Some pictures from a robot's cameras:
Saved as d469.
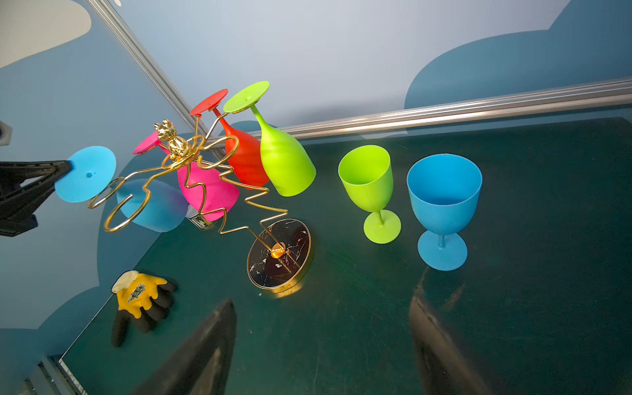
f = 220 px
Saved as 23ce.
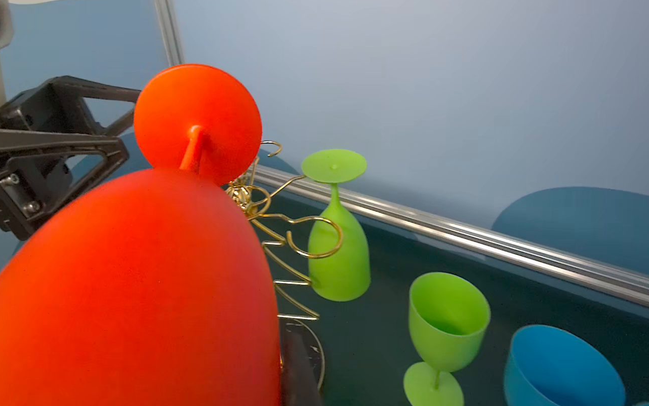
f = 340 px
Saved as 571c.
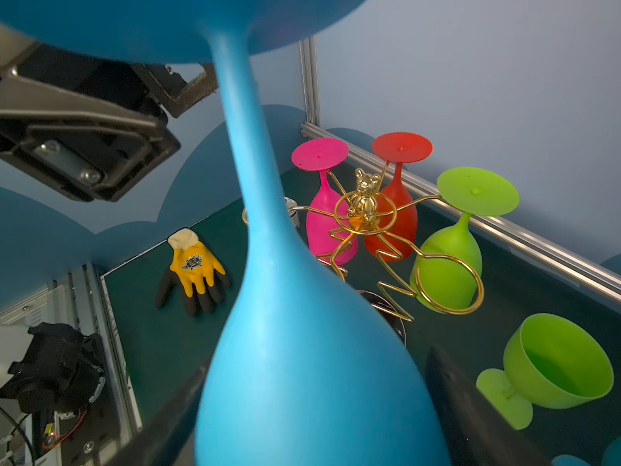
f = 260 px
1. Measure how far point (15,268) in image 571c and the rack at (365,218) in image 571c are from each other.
Roughly 77.3 cm
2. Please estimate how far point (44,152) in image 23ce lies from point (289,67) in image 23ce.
Roughly 58.4 cm
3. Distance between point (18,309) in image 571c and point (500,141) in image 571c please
Roughly 106.3 cm
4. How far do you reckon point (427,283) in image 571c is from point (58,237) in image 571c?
Roughly 77.2 cm
